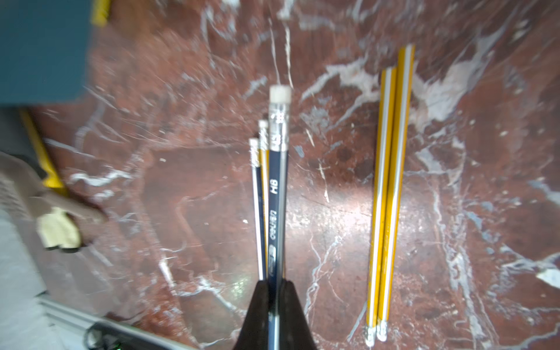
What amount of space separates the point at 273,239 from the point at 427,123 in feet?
0.348

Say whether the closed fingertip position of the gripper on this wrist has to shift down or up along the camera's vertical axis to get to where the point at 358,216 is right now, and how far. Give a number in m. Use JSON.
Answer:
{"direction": "up", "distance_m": 0.024}

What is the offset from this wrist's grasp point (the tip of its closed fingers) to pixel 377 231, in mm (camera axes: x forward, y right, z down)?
(36, 69, -16)

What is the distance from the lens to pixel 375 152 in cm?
12.5

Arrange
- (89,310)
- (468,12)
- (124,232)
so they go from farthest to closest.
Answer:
1. (89,310)
2. (124,232)
3. (468,12)

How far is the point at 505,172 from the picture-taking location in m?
0.105

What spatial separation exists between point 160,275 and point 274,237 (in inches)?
9.39

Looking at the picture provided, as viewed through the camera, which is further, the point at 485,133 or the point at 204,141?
the point at 204,141

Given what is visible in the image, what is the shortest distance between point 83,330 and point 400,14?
65.4 centimetres

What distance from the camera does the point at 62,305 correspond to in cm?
40.5

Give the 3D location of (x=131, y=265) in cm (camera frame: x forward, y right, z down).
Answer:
(26.6, -19.3, 11.3)

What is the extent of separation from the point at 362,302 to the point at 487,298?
76 millimetres

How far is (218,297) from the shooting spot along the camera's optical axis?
8.61 inches

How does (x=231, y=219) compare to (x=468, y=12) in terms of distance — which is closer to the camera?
(x=468, y=12)

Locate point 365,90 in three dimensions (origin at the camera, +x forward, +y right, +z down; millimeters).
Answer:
(117, 55, -47)

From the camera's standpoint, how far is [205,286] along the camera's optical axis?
222 mm

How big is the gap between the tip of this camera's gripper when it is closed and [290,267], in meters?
0.082

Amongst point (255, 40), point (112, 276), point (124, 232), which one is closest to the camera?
point (255, 40)

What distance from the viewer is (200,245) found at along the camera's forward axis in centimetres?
20.6

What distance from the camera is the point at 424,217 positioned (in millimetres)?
125

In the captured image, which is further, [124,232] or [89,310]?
[89,310]

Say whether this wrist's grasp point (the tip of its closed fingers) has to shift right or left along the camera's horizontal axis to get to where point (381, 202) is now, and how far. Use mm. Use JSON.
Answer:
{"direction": "right", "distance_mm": 69}

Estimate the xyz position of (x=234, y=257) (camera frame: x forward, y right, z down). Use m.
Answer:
(0.194, -0.039, 0.074)

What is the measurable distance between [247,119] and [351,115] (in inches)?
2.87

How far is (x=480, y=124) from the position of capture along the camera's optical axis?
0.103m

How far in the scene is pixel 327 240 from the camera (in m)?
0.153

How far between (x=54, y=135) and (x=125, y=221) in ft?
0.445
